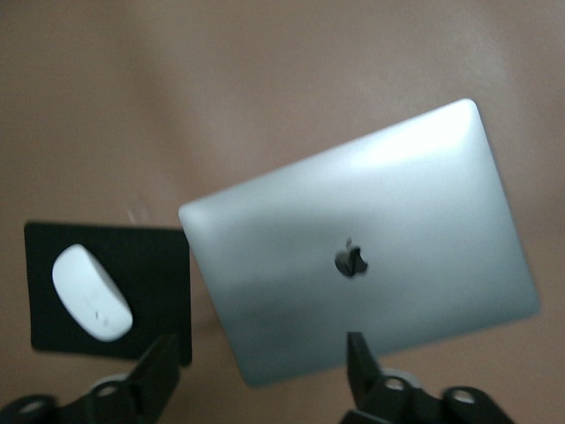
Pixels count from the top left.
Input: Does reaching the laptop seen at (383, 238) mean moving the hand left or right?
[A] right
[B] left
Output: A
Input: how far up or down should you move the gripper, in its own frame, to line up on the laptop seen at (383, 238)?
[A] 2.6 cm up
[B] 2.6 cm down
Output: A
Input: Still short of the laptop seen at (383, 238) after the jaws advance 20 cm straight ahead?
[A] No
[B] Yes
Output: A
